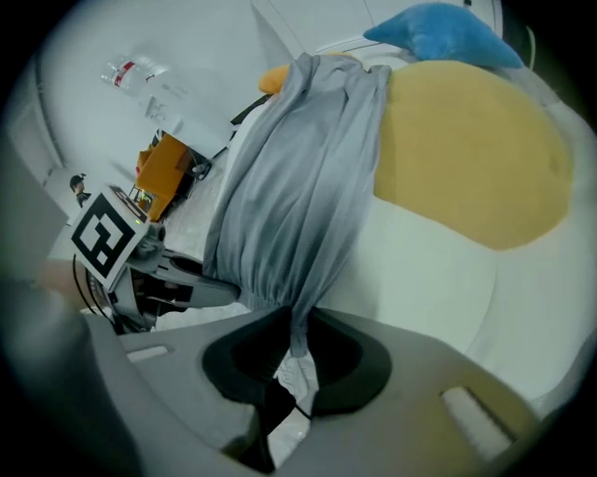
Query: Which one is deeper in the image, pixel (176, 233) or pixel (210, 206)?
Options: pixel (176, 233) | pixel (210, 206)
Result: pixel (176, 233)
Query: Give me the direct distance from pixel (210, 206) to pixel (213, 156).
Options: 871 mm | 617 mm | 1230 mm | 1736 mm
Result: 617 mm
Query: Please compare pixel (191, 219) and pixel (202, 224) and say which is nearer to the camera.
Options: pixel (191, 219) | pixel (202, 224)
Result: pixel (202, 224)
Query: Need depth of pixel (187, 319) from the camera.
Options: 955 mm | 347 mm | 681 mm | 486 mm
Result: 681 mm
Query: Where along the depth axis is pixel (213, 156), counting from the camera?
Options: 2187 mm | 1055 mm
Result: 1055 mm
